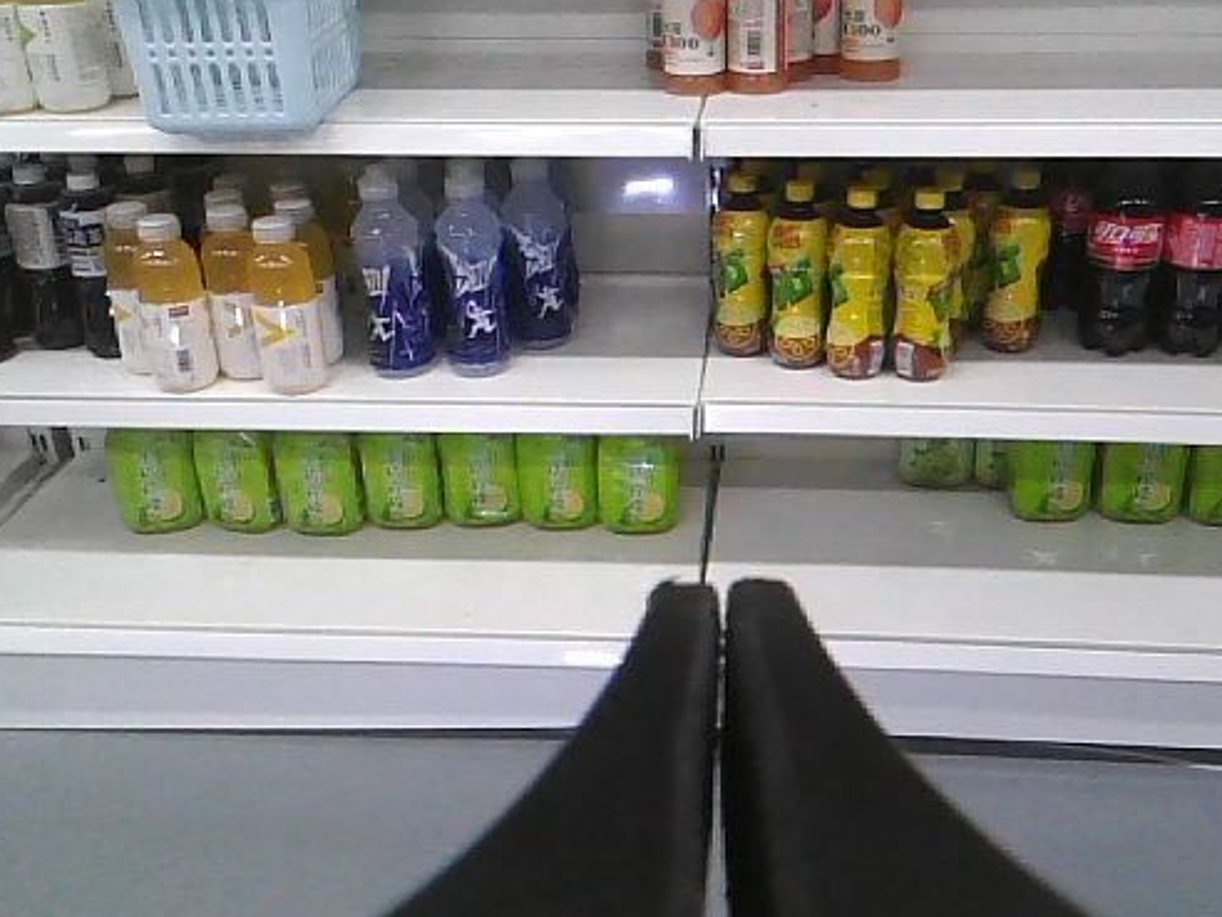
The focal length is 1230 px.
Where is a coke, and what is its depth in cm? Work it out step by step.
Location: (1126, 222)
Edge pixels: (1087, 252), (1159, 262)
Span in pixels = √((1159 − 1087)² + (262 − 252)²) = 73 px
Physical span ≈ 7.4 cm
Depth = focal length × physical span / span in pixels = 1230 × 7.4 / 73 = 124.7 cm
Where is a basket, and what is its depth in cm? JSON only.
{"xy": [237, 18], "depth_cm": 106.5}
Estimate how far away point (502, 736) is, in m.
1.416
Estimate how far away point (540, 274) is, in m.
1.379
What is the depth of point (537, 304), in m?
1.390
